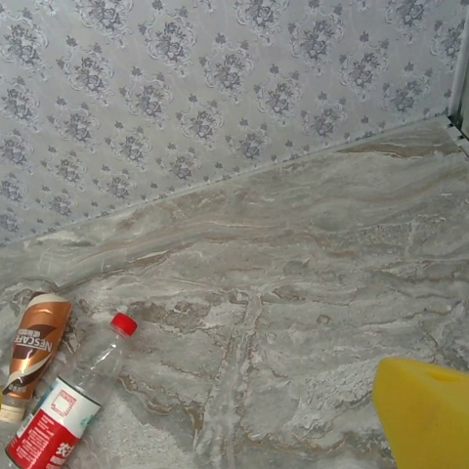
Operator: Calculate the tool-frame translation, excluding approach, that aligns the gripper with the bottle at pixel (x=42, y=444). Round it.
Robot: left 15 cm and down 30 cm
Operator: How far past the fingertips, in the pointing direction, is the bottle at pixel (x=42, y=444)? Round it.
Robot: 20 cm
